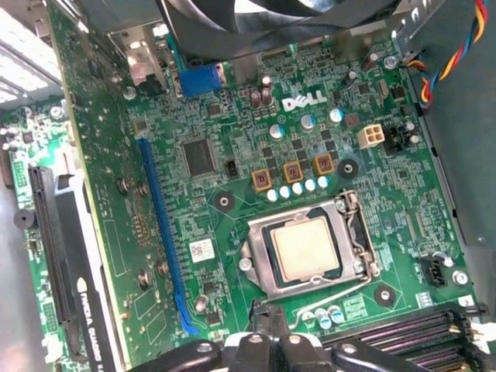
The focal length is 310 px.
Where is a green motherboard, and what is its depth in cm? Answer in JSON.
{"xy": [211, 142], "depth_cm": 18.4}
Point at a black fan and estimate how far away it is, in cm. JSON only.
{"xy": [211, 32], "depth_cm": 12.2}
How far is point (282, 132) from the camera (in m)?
0.180
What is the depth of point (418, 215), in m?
0.179
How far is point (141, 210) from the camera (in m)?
0.149
